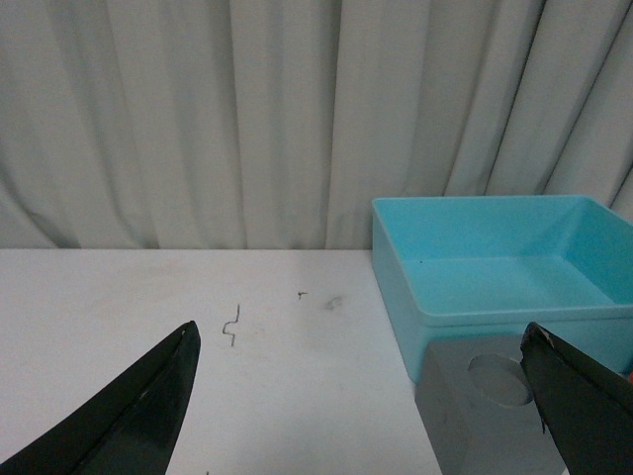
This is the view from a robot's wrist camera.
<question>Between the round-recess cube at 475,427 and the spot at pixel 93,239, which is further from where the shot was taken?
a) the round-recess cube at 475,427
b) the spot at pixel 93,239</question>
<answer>b</answer>
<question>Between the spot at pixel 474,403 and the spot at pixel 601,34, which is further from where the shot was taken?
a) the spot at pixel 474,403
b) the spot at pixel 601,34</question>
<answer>b</answer>
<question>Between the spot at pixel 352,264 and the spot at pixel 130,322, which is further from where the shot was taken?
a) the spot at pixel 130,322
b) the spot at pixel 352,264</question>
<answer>b</answer>
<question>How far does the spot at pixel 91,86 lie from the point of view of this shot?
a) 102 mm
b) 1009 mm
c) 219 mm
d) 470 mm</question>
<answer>d</answer>
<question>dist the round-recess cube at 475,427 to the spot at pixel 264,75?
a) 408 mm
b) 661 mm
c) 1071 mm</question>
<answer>a</answer>
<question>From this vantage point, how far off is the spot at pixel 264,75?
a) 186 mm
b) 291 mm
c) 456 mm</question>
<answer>c</answer>
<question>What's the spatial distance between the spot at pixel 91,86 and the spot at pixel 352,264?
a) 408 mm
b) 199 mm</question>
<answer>a</answer>
